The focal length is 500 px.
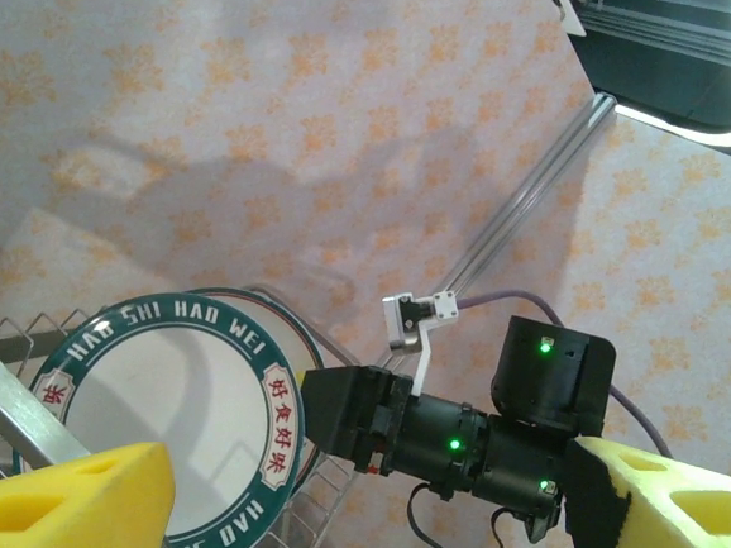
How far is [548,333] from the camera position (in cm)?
31.3

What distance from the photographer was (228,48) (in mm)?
515

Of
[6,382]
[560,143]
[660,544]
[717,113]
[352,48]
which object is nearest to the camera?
[660,544]

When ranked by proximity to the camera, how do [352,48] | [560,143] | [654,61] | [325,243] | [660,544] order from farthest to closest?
1. [654,61]
2. [560,143]
3. [325,243]
4. [352,48]
5. [660,544]

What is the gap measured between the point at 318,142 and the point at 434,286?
39.8 cm

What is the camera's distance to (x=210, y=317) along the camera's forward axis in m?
0.34

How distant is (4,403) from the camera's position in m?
0.22

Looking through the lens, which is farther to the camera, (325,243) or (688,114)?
(688,114)

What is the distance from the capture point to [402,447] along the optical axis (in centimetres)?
32.3

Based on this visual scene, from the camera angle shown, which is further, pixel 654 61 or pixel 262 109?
pixel 654 61

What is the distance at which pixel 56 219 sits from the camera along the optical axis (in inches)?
20.34

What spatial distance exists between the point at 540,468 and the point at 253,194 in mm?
459

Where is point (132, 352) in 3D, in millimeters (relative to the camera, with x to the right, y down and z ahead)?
(-157, 53, 332)

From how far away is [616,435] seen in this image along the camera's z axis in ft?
2.31

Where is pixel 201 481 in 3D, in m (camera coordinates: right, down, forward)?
(-0.105, 0.133, 0.314)

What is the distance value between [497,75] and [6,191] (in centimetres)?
62.9

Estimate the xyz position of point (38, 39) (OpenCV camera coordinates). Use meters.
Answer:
(-0.285, -0.204, 0.429)

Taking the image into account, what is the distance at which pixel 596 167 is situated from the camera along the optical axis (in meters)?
0.84

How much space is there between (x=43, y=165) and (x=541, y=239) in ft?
2.41

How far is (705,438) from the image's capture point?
2.100 feet

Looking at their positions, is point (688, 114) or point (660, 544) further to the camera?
point (688, 114)

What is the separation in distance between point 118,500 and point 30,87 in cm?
49.7

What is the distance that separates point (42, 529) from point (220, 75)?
534 millimetres
